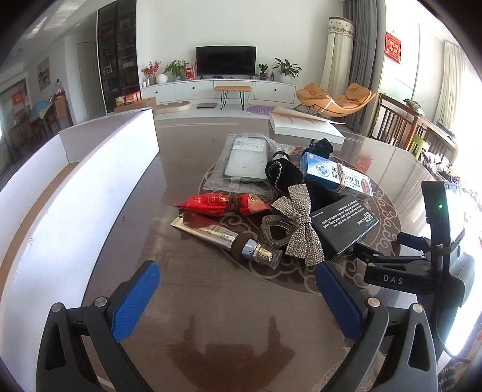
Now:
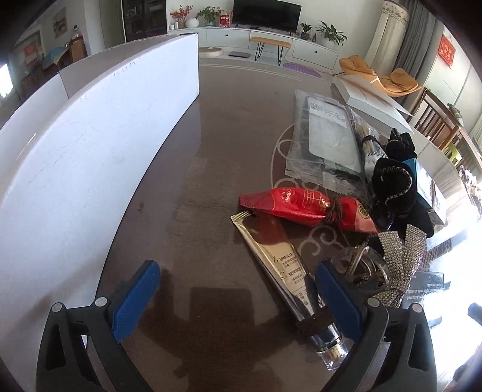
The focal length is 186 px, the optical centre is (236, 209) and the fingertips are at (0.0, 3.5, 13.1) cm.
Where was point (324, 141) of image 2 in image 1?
[239, 165]
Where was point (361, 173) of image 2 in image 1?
[268, 179]
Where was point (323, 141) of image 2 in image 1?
[238, 165]
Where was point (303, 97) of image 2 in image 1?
[233, 138]
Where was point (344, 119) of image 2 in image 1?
[263, 146]
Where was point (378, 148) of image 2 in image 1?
[282, 157]
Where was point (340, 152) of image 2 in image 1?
[251, 169]
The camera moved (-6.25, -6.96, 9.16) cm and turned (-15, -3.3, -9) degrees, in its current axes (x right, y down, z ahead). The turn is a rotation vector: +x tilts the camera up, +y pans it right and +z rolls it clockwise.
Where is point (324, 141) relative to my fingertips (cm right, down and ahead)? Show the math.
In image 1: (239, 165)
Lens distortion: too large to triangulate
Depth by eye ≈ 18.8 cm
Right of the camera ≈ 10.2 cm
Down from the camera ≈ -7.9 cm
Offset = (right, down, depth) - fingertips = (10.2, -7.9, 18.8) - (0.0, 3.5, 13.1) = (10.2, -11.4, 5.7) cm
Would the fingertips close on that exact spot? no
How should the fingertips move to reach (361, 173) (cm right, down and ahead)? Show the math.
In image 1: (268, 179)
Lens distortion: too large to triangulate
Depth by eye ≈ 17.1 cm
Right of the camera ≈ 14.0 cm
Down from the camera ≈ -4.0 cm
Offset = (right, down, depth) - fingertips = (14.0, -4.0, 17.1) - (0.0, 3.5, 13.1) = (14.0, -7.5, 4.0) cm
Would the fingertips close on that exact spot? no
